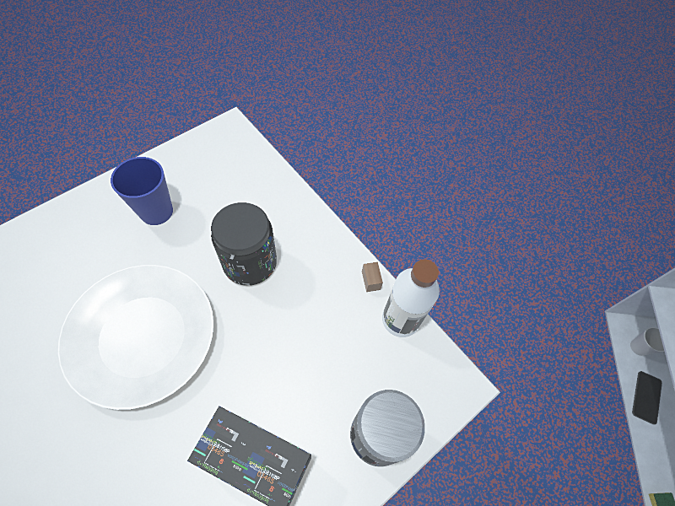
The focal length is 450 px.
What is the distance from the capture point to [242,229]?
59.1cm

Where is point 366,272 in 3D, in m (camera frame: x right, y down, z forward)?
(0.043, 0.029, 0.662)

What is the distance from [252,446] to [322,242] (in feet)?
1.058

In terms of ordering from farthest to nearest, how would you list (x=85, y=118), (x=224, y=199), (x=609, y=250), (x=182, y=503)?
(x=85, y=118)
(x=609, y=250)
(x=224, y=199)
(x=182, y=503)

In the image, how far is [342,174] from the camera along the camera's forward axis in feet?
6.186

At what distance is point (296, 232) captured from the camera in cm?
71.9

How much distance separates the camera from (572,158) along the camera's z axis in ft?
6.540

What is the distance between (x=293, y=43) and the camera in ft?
7.396

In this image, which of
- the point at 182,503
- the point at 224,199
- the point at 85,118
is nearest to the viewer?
the point at 182,503

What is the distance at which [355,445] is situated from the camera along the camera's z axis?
1.764 feet

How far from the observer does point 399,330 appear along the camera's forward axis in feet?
2.039

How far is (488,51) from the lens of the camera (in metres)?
2.300

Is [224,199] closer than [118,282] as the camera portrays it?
No

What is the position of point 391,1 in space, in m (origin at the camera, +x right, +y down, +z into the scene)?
(0.296, -1.372, 2.456)

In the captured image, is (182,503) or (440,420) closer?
(182,503)

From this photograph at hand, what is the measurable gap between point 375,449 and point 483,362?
3.852 feet

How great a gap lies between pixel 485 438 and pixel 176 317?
116.2cm

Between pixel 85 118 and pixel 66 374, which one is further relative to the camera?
pixel 85 118

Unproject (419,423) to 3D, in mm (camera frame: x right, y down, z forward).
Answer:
(89, 185, 487)

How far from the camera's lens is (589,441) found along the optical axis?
56.62 inches

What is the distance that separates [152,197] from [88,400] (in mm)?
278

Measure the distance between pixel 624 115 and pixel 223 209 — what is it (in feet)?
7.320

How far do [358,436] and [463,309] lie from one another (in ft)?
3.998
